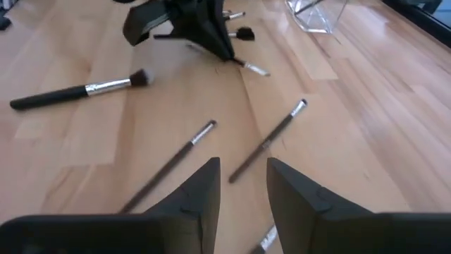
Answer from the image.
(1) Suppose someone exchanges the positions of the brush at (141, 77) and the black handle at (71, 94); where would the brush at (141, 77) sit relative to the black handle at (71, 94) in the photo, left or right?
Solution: Left
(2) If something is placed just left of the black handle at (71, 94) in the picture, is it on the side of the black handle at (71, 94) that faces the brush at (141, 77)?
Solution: No
